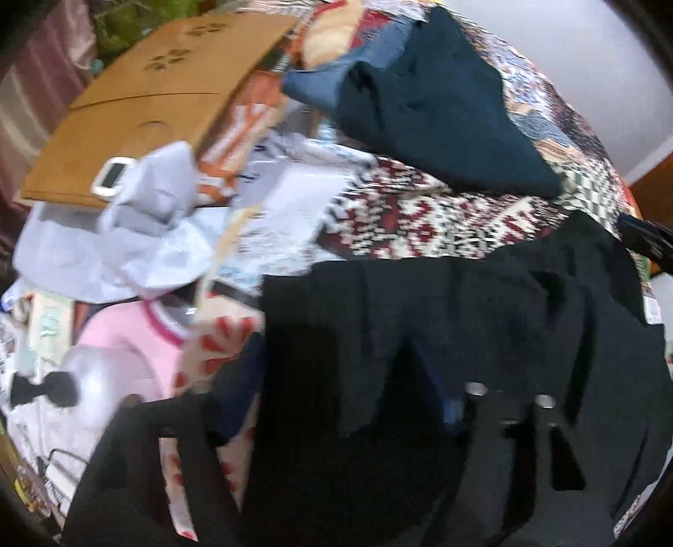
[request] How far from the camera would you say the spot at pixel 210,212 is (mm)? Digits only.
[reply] 227
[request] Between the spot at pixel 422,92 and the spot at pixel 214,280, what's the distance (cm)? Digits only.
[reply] 24.3
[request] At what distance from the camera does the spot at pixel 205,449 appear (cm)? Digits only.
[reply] 4.6
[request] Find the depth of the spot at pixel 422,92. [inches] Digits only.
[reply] 7.8
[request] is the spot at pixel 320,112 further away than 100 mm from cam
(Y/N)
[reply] Y
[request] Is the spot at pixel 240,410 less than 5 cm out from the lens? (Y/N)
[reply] N
